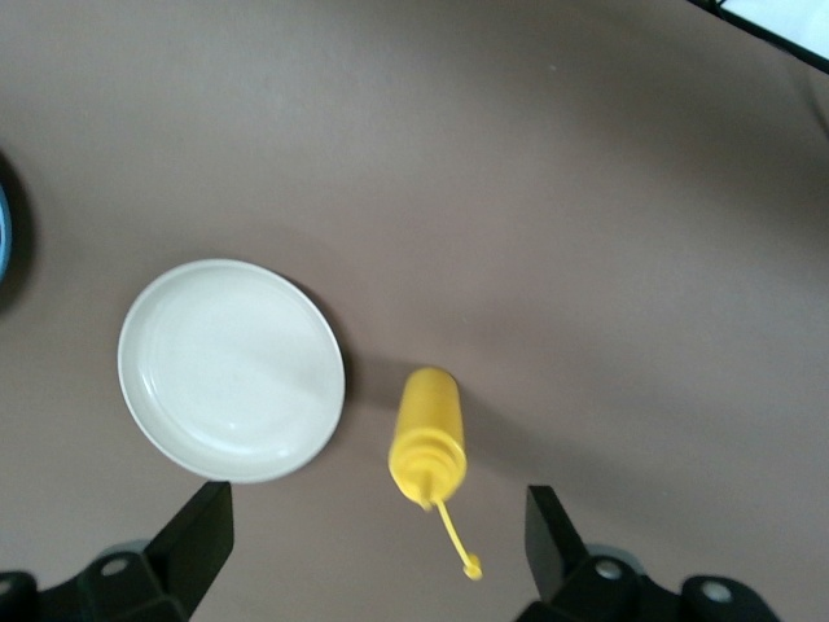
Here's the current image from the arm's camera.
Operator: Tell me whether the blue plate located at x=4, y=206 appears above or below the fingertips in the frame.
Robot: Above
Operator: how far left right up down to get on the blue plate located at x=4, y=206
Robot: 33.5cm left; 11.9cm up
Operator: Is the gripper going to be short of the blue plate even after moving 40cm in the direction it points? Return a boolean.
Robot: False
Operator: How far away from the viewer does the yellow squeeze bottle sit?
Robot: Around 29.8cm
